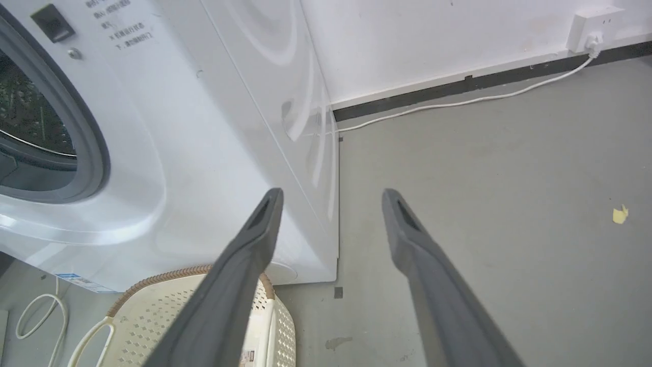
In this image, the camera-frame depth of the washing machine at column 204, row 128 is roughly 21 centimeters.
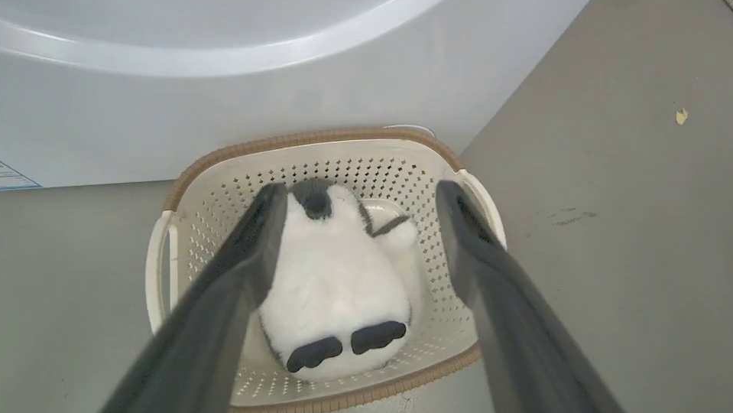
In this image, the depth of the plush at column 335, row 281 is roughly 35 centimeters.
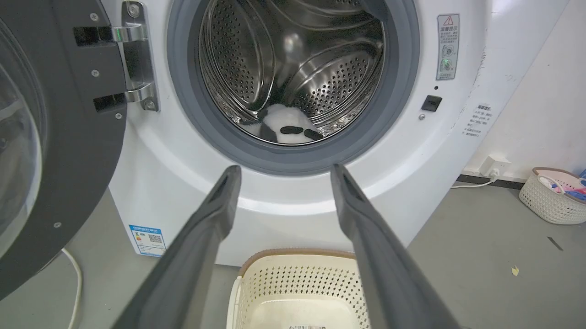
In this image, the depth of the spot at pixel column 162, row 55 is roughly 30 centimeters.
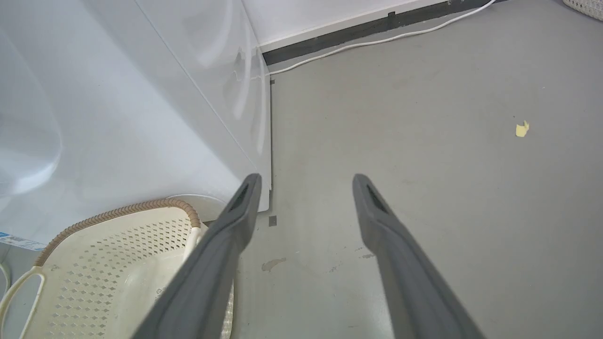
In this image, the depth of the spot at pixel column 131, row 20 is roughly 18 centimeters.
